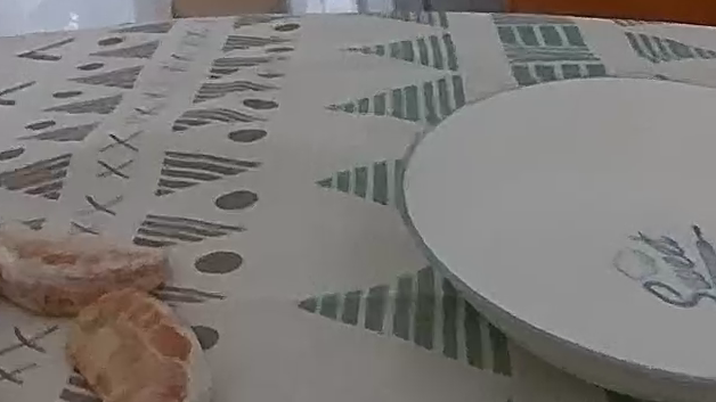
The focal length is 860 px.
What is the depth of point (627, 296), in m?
0.283
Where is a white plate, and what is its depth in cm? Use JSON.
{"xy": [674, 243], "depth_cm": 30.5}
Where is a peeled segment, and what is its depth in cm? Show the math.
Position in the image: (136, 355)
Opposite edges: (99, 396), (190, 331)
Size in pixels = √((190 - 99)² + (396 - 331)²) = 112 px
Actual size ≈ 3.7 cm
Depth = focal length · actual size / size in pixels = 860 · 3.7 / 112 = 28.4 cm
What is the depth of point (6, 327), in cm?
32.1
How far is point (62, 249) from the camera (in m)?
0.327
